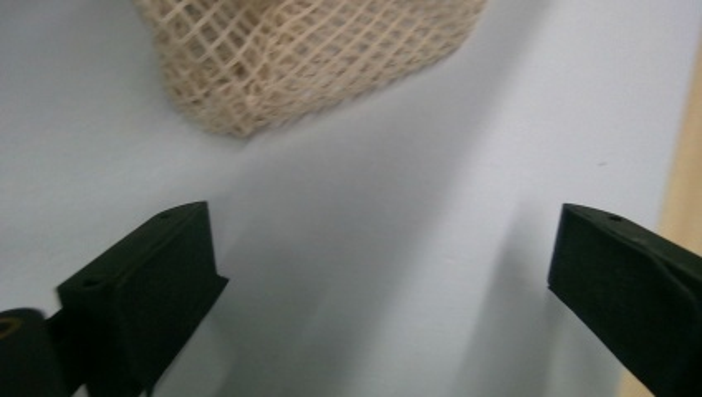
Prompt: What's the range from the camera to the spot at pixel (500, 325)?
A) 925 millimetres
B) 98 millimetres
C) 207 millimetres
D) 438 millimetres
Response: B

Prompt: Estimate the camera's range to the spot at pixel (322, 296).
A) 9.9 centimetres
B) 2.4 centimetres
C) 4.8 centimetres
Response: A

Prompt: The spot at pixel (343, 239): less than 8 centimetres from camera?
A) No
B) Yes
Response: A

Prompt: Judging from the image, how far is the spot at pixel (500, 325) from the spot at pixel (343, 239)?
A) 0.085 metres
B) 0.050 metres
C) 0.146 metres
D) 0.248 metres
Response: B

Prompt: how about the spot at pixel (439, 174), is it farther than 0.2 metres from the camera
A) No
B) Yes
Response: A

